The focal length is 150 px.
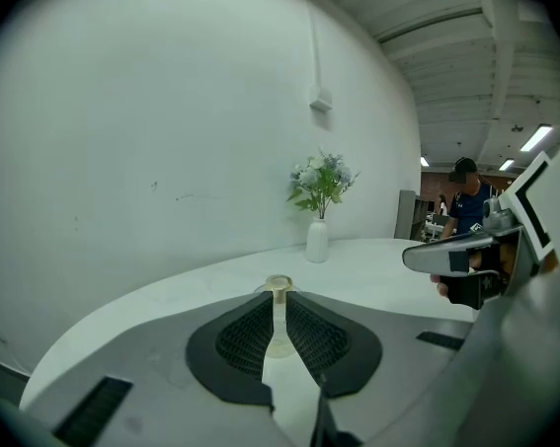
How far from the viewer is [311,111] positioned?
46.9 centimetres

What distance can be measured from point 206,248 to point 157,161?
0.26 metres

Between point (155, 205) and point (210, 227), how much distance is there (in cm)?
15.1

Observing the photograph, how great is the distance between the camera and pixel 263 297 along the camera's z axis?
0.10 meters

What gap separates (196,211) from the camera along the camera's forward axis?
0.35 m

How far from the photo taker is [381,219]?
885mm

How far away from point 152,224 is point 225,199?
0.20 metres

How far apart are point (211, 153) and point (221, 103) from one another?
15.0 centimetres

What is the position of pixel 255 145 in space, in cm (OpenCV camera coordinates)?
(-7.1, -22.6, 39.8)

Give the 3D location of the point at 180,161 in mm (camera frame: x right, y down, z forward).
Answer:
(-246, -153, 310)

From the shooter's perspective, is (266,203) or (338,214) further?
(338,214)

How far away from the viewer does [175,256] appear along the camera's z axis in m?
0.34

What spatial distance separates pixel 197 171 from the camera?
33.6cm

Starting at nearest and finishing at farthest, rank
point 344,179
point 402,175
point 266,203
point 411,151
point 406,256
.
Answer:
point 406,256 → point 344,179 → point 266,203 → point 402,175 → point 411,151

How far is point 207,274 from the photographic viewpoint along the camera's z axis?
320mm

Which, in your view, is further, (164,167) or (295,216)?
(295,216)

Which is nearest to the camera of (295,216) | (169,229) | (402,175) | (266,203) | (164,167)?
(164,167)

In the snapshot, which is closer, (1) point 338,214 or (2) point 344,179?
(2) point 344,179

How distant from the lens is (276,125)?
41.6cm

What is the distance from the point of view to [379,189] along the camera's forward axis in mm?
809

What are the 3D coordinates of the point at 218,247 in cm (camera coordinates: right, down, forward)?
(-17.2, 6.7, 39.9)

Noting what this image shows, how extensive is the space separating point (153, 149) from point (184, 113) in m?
0.12

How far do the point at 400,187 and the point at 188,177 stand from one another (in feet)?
4.65
